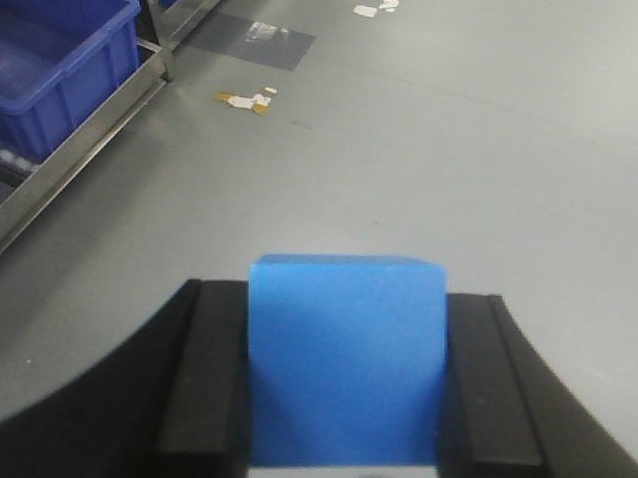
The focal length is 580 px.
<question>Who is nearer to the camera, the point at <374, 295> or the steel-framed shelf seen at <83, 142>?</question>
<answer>point at <374, 295></answer>
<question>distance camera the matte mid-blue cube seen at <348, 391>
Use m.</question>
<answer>0.12</answer>
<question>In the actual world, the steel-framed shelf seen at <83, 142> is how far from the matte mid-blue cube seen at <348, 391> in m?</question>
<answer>1.22</answer>
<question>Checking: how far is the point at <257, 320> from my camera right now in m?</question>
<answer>0.12</answer>
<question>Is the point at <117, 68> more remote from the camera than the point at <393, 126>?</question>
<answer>Nope.</answer>
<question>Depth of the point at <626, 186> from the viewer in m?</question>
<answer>1.32</answer>
